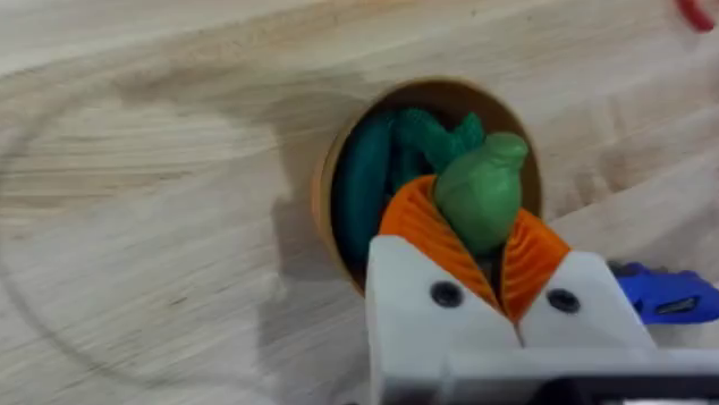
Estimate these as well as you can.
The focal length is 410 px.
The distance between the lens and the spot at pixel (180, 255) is 11.4 in.
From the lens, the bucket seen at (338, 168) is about 9.6 in away.
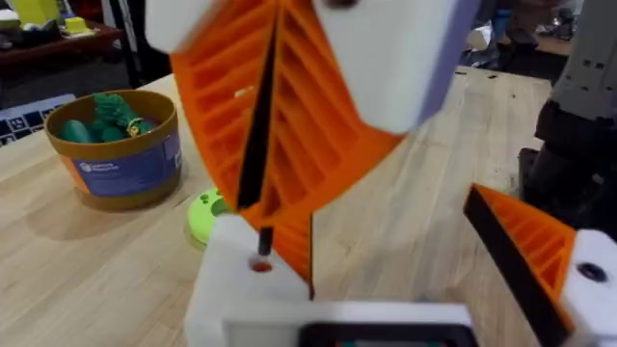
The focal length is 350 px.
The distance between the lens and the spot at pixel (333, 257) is 14.5 in.
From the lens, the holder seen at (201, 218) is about 15.0 in away.
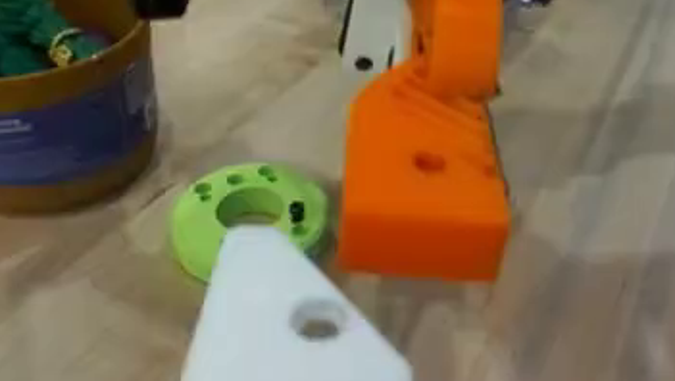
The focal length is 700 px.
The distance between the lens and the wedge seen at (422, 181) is 6.3 in.
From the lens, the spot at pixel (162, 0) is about 13.9 in away.
